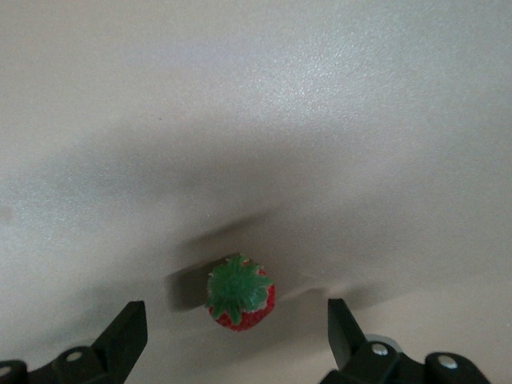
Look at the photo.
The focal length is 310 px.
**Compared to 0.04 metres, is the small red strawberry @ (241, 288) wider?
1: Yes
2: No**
2

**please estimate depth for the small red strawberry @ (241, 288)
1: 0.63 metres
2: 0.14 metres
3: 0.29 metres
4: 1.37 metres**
2

